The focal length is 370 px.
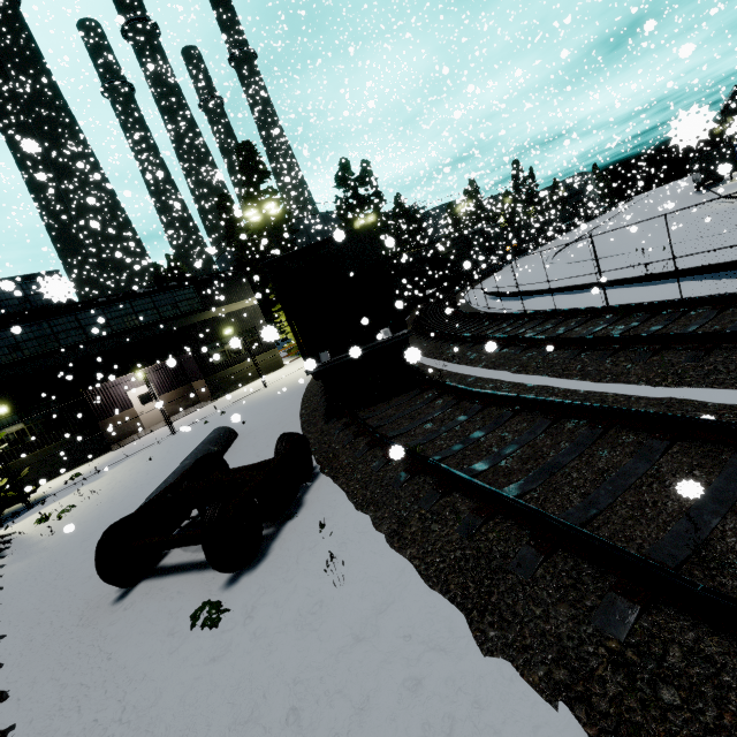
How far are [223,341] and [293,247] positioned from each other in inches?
572

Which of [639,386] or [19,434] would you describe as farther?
[19,434]

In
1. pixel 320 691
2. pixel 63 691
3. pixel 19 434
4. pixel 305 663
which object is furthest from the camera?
pixel 19 434

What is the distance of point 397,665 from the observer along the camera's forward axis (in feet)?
9.68

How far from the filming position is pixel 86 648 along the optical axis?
4.55 m

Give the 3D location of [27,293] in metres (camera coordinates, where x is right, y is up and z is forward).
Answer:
(-18.82, 4.16, 20.31)

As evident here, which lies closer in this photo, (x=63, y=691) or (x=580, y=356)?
(x=63, y=691)

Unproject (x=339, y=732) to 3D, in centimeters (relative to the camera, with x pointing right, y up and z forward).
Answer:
(-21, -261, 264)

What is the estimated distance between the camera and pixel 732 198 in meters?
25.1

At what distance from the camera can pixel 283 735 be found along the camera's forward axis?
277cm

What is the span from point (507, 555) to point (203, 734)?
2.96 metres

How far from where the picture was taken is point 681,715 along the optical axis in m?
2.04

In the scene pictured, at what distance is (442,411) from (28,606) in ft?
25.7

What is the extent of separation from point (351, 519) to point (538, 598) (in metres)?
2.71

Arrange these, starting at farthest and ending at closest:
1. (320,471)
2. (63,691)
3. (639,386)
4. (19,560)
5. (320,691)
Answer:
(19,560), (320,471), (639,386), (63,691), (320,691)

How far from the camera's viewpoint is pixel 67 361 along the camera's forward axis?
61.2ft

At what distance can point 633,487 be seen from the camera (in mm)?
3693

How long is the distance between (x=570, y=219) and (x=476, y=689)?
79.1 metres

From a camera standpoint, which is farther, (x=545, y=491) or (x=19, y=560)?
(x=19, y=560)

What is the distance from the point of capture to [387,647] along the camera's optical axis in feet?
10.3

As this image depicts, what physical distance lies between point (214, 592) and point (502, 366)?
7396mm

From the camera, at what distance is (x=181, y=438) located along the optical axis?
51.6ft

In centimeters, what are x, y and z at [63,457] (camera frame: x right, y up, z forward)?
(-1468, -430, 1777)
